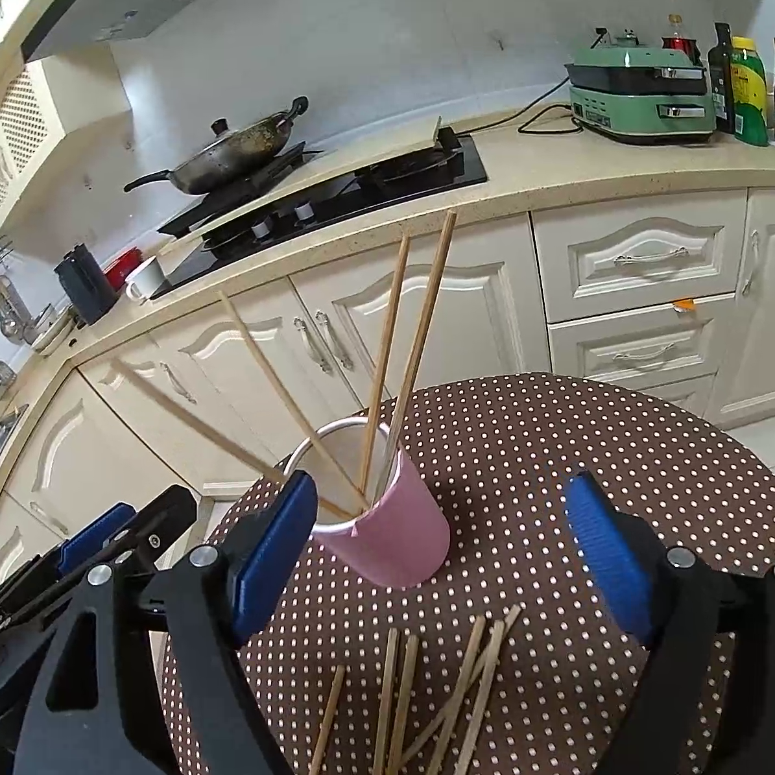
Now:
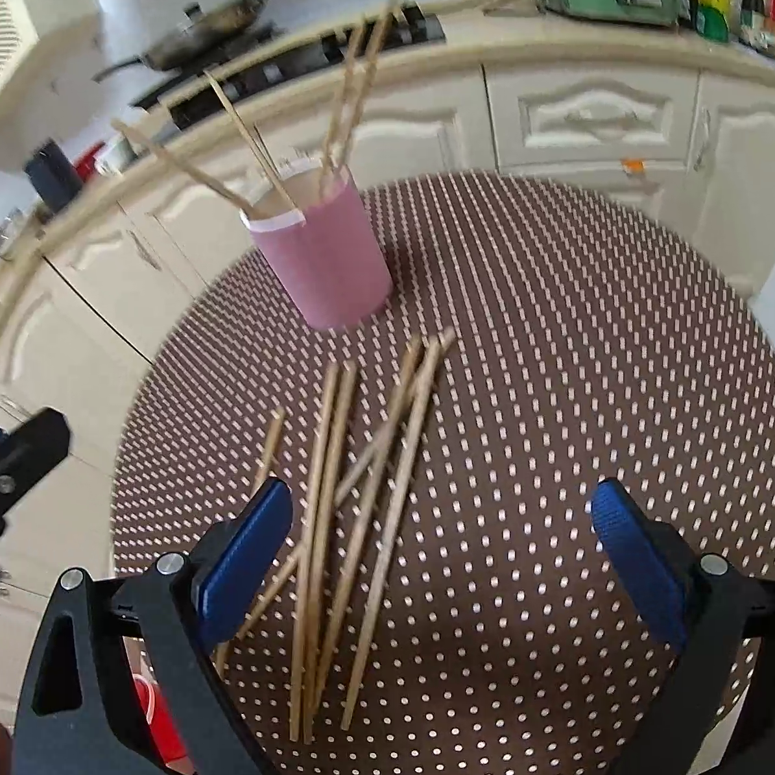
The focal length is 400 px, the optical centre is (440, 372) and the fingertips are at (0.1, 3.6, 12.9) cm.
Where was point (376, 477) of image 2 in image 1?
[441, 744]
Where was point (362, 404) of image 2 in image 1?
[425, 676]
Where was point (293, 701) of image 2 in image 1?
out of view
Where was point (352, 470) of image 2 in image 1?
[417, 738]
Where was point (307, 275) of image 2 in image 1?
[361, 559]
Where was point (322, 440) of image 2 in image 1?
[386, 707]
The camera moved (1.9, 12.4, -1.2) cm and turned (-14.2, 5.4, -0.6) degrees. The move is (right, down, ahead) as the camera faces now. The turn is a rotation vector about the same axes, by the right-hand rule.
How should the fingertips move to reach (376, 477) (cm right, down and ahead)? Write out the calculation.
Same point in image 1: (441, 744)
Lens distortion: too large to triangulate
Depth by eye ≈ 22.7 cm
Right of the camera ≈ -3.8 cm
Down from the camera ≈ 6.1 cm
Offset = (right, down, depth) - fingertips = (-3.8, 6.1, 22.7) - (0.1, 3.6, 12.9) = (-3.9, 2.5, 9.8) cm
Between the fingers? no
